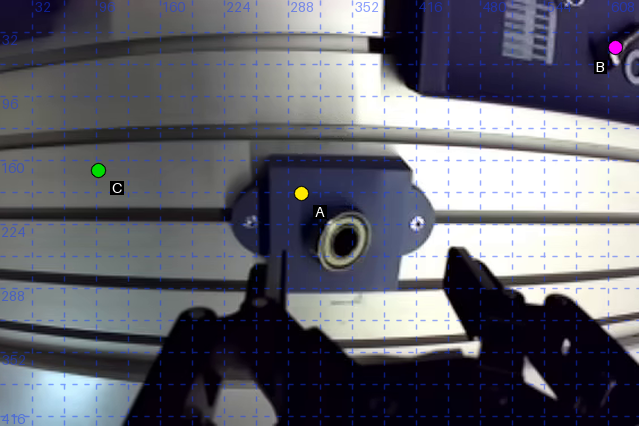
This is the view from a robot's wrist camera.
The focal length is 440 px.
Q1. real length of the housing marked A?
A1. About 11.8 cm

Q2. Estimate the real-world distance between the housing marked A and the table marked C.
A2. About 12.4 cm

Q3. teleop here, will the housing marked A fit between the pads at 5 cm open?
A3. No

